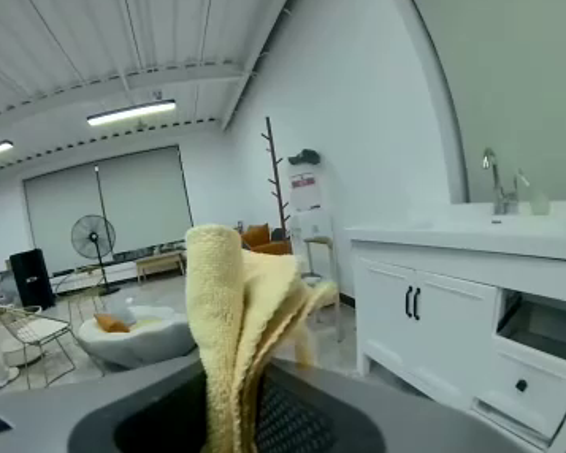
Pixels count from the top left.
Query: What is the depth value of the spot at pixel (425, 163)? Round it. Tell me briefly.
Result: 1.2 m.
Query: Tell me the depth offset from the spot at pixel (119, 361) to the spot at pixel (263, 246). Round it. Tell me briefly.
Result: Approximately 1.4 m.
Query: In three-dimensional space, how far apart are the spot at pixel (119, 361) and the spot at pixel (279, 151)? Round it. Answer in a sentence.
Result: That's roughly 2.6 m.
Query: depth of the spot at pixel (295, 219)
Round it. Answer in a sentence.
Result: Its depth is about 2.0 m.
